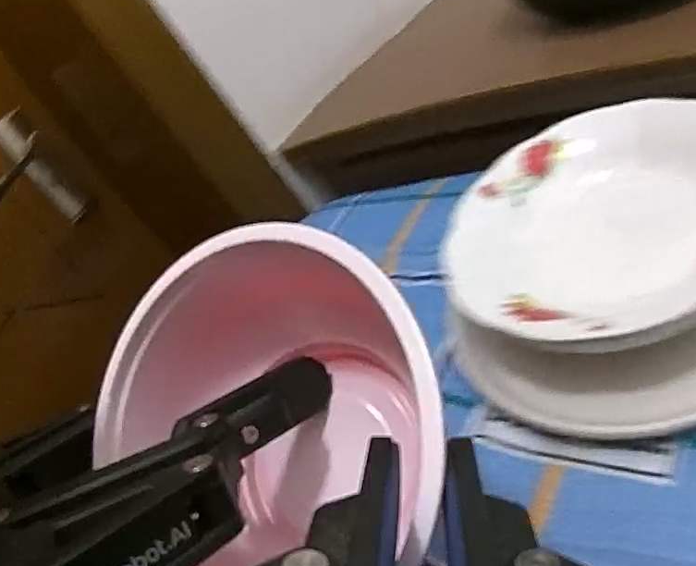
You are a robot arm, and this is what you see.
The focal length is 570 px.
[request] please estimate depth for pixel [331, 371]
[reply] 17.1 centimetres
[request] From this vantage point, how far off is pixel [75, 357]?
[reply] 60.9 centimetres
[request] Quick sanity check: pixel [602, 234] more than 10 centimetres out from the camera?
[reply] yes
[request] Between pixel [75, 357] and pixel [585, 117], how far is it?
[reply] 58.3 centimetres
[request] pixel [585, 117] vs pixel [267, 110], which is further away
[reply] pixel [267, 110]
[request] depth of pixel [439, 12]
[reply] 66.7 centimetres
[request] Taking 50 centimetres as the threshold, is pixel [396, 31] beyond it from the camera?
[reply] yes
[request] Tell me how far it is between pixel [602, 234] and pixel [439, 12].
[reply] 51.0 centimetres
